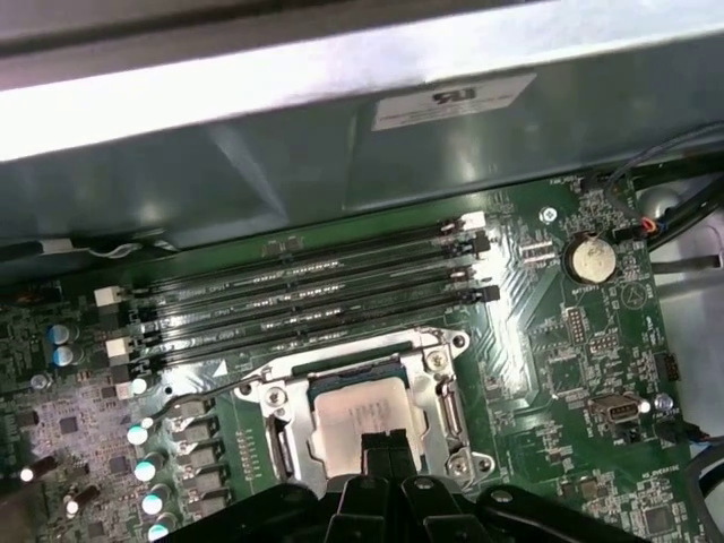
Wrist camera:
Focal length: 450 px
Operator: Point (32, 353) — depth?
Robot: approximately 186 mm
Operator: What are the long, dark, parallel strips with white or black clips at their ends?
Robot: Memory (RAM) slots
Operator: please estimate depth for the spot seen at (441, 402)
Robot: approximately 191 mm
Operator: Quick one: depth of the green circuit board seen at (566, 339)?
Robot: approximately 201 mm
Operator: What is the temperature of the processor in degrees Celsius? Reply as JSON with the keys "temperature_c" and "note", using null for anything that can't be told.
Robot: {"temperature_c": null, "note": "The processor's temperature can't be told from the photo."}
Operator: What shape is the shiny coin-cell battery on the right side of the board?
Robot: Round, like a disc
